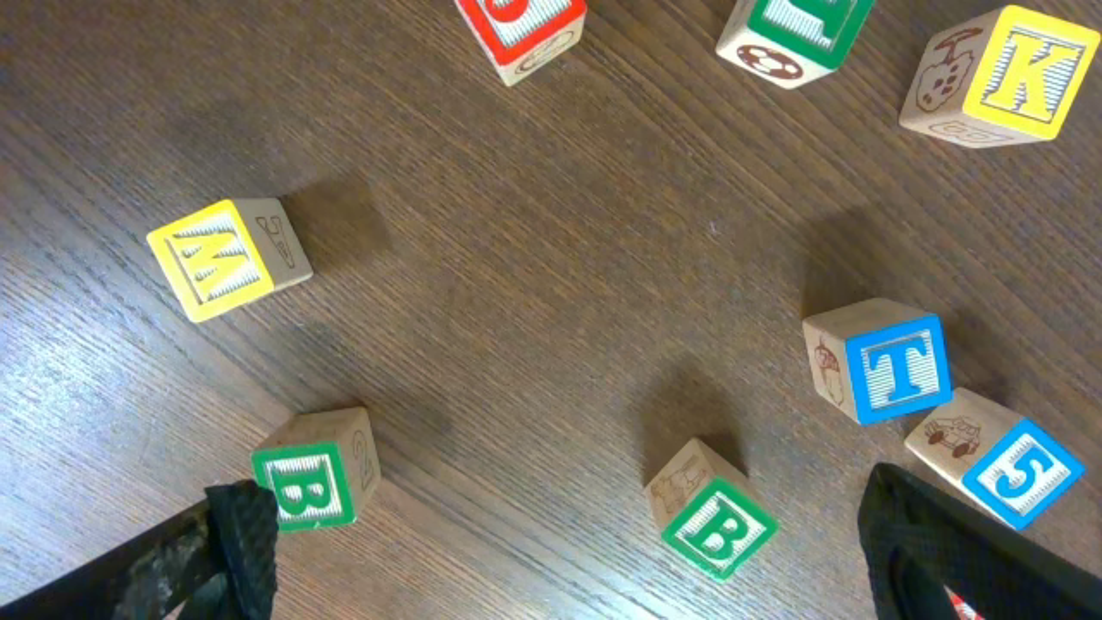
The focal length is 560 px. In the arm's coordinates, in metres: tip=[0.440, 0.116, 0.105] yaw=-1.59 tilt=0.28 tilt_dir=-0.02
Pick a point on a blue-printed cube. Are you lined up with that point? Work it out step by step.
Blue-printed cube: pixel (879, 359)
Going straight down, the gripper lands at: (549, 348)
Gap right in the image ≈ 0.104 m
Gap up in the image ≈ 0.005 m
Image right, in the arm's axes = (cos(yaw), sin(yaw)) = (cos(-1.59), sin(-1.59)) = (-0.019, -1.000)
Image up, in the arm's axes = (-sin(yaw), cos(yaw)) = (1.000, -0.019)
Move = gap right · image right + gap up · image up = 0.104 · (-0.019, -1.000) + 0.005 · (1.000, -0.019) = (0.003, -0.104) m
New position = tip + move = (0.440, 0.116) + (0.003, -0.104) = (0.443, 0.012) m
Distance to move = √(0.003² + (-0.104)²) = 0.104 m
Lined up (within 0.02 m)? 0.104 ≥ 0.02, so no
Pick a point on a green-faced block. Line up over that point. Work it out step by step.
Green-faced block: pixel (713, 522)
Going straight down, the gripper lands at: (549, 348)
Gap right in the image ≈ 0.055 m
Gap up in the image ≈ -0.053 m
Image right, in the arm's axes = (cos(yaw), sin(yaw)) = (cos(-1.59), sin(-1.59)) = (-0.019, -1.000)
Image up, in the arm's axes = (-sin(yaw), cos(yaw)) = (1.000, -0.019)
Move = gap right · image right + gap up · image up = 0.055 · (-0.019, -1.000) + (-0.053) · (1.000, -0.019) = (-0.054, -0.054) m
New position = tip + move = (0.440, 0.116) + (-0.054, -0.054) = (0.386, 0.062) m
Distance to move = √((-0.054)² + (-0.054)²) = 0.076 m
Lined up before moving (within 0.02 m)? 0.076 ≥ 0.02, so no
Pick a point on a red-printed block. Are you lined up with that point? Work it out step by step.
Red-printed block: pixel (526, 28)
Going straight down, the gripper lands at: (549, 348)
Gap right in the image ≈ -0.008 m
Gap up in the image ≈ 0.100 m
Image right, in the arm's axes = (cos(yaw), sin(yaw)) = (cos(-1.59), sin(-1.59)) = (-0.019, -1.000)
Image up, in the arm's axes = (-sin(yaw), cos(yaw)) = (1.000, -0.019)
Move = gap right · image right + gap up · image up = -0.008 · (-0.019, -1.000) + 0.100 · (1.000, -0.019) = (0.100, 0.006) m
New position = tip + move = (0.440, 0.116) + (0.100, 0.006) = (0.540, 0.122) m
Distance to move = √(0.100² + 0.006²) = 0.100 m
Lined up (within 0.02 m)? 0.100 ≥ 0.02, so no
